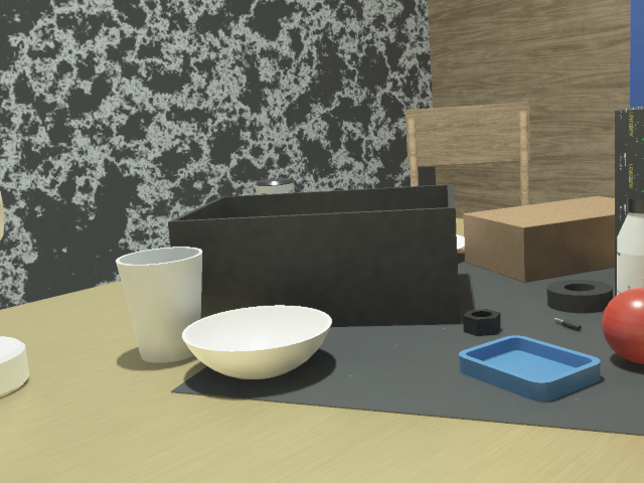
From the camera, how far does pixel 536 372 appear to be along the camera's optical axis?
1.972 ft

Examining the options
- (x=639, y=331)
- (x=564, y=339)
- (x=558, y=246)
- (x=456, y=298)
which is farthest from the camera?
(x=558, y=246)

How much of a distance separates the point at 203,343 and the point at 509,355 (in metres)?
0.28

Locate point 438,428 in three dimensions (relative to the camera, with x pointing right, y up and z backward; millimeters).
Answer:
(83, -133, -524)

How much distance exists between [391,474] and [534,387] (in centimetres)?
15.0

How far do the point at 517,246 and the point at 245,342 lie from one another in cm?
37.7

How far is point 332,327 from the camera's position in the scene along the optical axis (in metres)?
0.77

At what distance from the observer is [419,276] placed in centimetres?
74.9

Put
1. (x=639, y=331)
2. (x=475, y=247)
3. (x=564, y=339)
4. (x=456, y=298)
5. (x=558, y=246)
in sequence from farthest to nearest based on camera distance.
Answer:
(x=475, y=247)
(x=558, y=246)
(x=456, y=298)
(x=564, y=339)
(x=639, y=331)

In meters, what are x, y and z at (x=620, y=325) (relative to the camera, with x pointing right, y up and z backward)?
(0.241, -0.068, -0.595)

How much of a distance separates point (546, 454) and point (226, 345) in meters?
0.33

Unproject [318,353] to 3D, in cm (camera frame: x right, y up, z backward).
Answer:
(-0.3, -10.6, -69.5)

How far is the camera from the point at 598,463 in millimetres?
459

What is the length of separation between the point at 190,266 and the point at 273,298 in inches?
4.59

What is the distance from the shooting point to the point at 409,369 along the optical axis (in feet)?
2.09

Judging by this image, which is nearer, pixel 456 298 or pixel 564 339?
pixel 564 339

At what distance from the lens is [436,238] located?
73.9 cm

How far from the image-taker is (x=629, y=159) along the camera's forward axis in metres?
0.73

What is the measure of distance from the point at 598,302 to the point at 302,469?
1.360 ft

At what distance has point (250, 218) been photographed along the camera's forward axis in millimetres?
765

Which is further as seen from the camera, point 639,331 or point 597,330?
point 597,330

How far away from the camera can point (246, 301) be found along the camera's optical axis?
784mm
